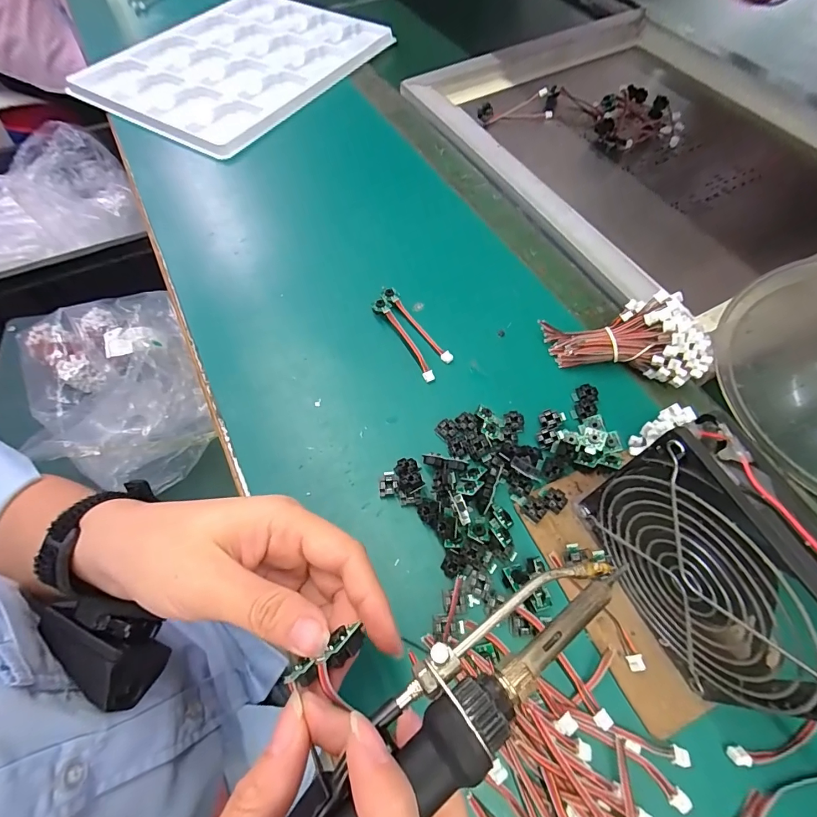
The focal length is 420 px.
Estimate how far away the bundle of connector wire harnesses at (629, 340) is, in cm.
33.2
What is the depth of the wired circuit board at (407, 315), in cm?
36.3
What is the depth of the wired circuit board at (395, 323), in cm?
35.4
